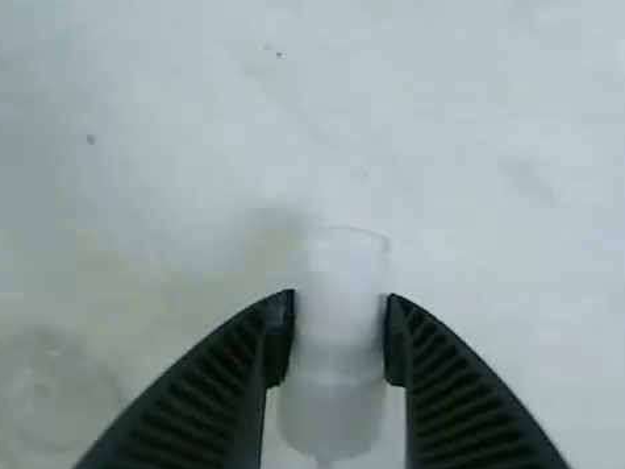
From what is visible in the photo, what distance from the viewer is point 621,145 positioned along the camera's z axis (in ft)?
0.443

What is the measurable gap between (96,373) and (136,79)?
80 millimetres

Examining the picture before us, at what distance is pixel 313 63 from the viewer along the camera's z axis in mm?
134

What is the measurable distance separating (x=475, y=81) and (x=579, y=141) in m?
0.028

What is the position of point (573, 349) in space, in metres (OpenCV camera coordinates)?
(0.069, 0.030, 0.154)

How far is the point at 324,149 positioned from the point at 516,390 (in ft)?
0.269

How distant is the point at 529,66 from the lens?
0.432 feet

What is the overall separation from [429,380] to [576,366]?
72 millimetres

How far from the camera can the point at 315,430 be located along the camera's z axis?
140 millimetres

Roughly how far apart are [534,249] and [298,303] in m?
0.060

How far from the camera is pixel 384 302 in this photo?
137 mm

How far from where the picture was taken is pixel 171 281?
154mm

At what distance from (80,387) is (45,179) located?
5.9 centimetres

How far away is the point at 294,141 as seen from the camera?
0.464 feet

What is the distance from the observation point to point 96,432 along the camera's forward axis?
0.174m

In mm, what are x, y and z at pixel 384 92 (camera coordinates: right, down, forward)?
(17, -33, 137)

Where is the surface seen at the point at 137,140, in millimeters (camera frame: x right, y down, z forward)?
(-41, -22, 142)

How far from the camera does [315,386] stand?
137mm
